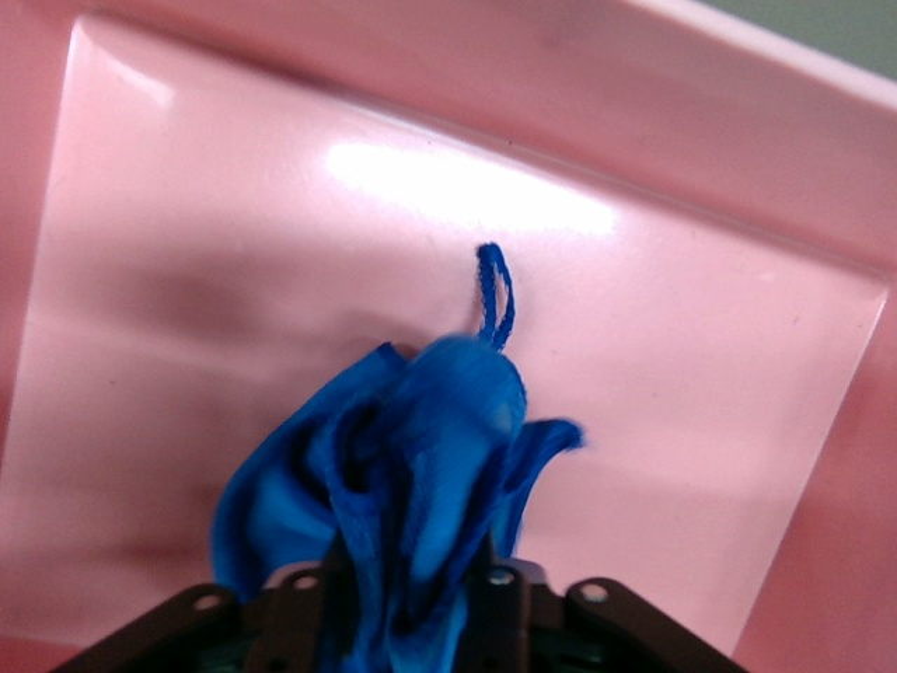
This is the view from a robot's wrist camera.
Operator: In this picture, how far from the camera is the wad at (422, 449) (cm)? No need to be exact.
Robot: Close to 13 centimeters.
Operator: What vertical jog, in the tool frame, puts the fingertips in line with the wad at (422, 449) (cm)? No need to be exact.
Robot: Moving 4 centimeters up aligns it.
